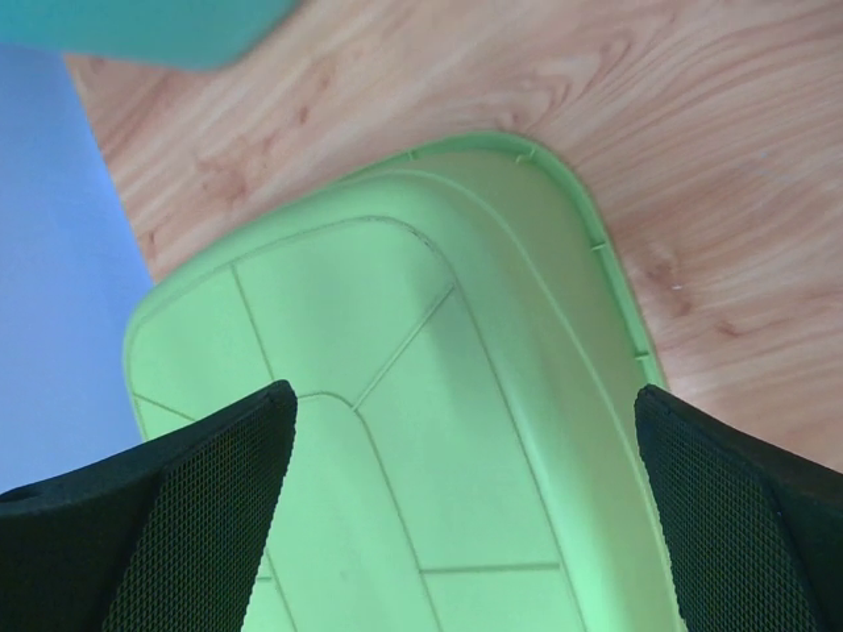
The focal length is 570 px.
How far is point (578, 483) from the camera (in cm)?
19.6
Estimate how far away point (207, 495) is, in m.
0.100
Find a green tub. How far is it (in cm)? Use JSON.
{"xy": [422, 292], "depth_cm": 20.4}
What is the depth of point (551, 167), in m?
0.251
